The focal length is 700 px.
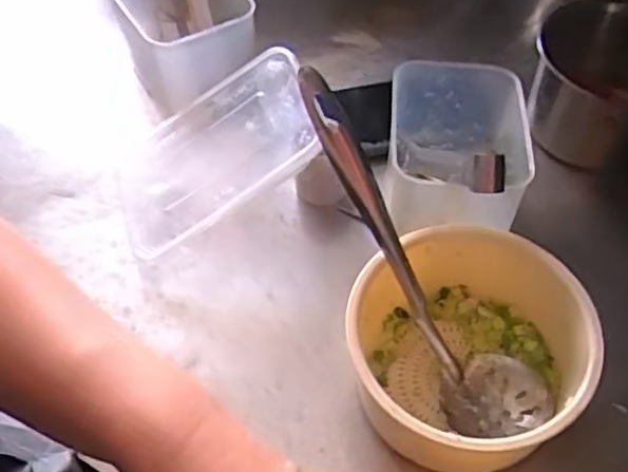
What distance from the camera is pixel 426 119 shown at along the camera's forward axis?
54.4cm

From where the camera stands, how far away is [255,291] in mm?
491

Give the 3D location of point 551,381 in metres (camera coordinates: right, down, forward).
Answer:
(0.149, 0.092, 0.427)

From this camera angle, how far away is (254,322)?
18.61 inches

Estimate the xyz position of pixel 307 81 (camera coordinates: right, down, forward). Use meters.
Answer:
(-0.003, -0.089, 0.405)

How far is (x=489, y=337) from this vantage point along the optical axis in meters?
0.456

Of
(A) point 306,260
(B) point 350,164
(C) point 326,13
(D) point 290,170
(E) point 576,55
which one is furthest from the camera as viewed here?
(C) point 326,13

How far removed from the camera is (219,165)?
0.502 m

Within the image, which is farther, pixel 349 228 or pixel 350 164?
pixel 349 228

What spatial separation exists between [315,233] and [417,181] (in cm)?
11.8

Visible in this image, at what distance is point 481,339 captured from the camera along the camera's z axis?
0.457 m

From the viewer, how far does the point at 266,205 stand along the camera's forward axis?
0.538 meters

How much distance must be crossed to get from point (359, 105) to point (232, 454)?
417 millimetres

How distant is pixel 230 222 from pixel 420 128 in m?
0.167

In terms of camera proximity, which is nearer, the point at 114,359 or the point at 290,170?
the point at 114,359

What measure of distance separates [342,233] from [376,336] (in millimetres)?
102

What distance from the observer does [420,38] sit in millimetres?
664

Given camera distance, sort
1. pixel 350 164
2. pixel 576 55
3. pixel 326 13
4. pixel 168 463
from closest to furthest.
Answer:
pixel 168 463, pixel 350 164, pixel 576 55, pixel 326 13

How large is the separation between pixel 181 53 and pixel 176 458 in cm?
36.7

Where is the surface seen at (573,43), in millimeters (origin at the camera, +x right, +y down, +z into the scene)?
(215, -159, 568)

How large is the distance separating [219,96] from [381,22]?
0.238m

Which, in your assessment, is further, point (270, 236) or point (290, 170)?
point (270, 236)

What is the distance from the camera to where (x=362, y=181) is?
41.3cm
